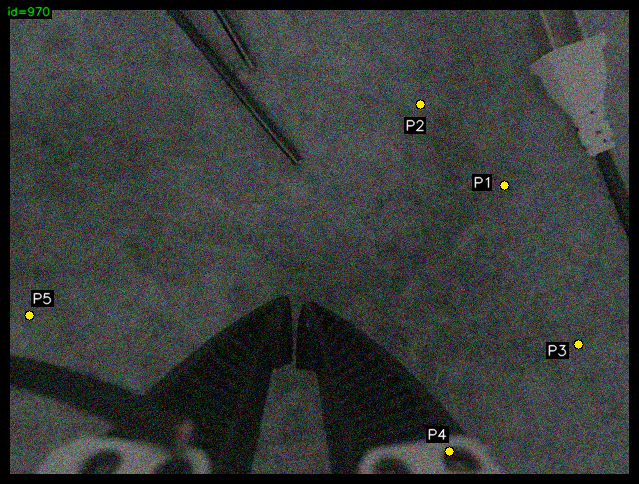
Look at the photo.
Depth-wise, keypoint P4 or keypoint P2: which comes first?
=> Keypoint P4
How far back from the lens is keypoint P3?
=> 0.146 meters
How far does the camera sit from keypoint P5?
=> 0.127 meters
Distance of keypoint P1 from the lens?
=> 0.145 meters
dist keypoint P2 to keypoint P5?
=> 0.135 meters
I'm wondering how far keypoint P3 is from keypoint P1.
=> 0.059 meters
